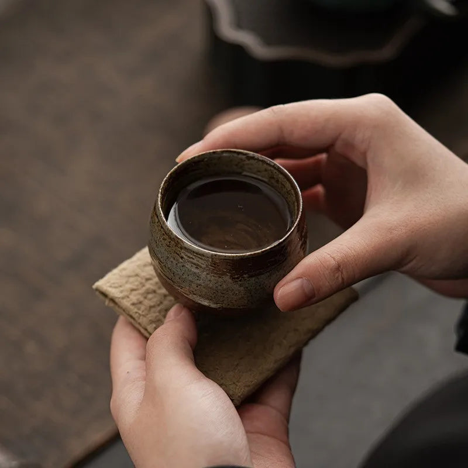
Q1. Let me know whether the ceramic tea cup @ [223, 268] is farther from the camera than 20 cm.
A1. Yes.

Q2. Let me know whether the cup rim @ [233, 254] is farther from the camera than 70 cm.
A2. No.

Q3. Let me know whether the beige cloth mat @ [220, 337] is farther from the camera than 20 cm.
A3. Yes.

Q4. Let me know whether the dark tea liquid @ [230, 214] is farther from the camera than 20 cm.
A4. Yes.

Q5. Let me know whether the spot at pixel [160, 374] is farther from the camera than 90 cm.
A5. No.

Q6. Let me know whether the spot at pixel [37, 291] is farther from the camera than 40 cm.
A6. Yes.

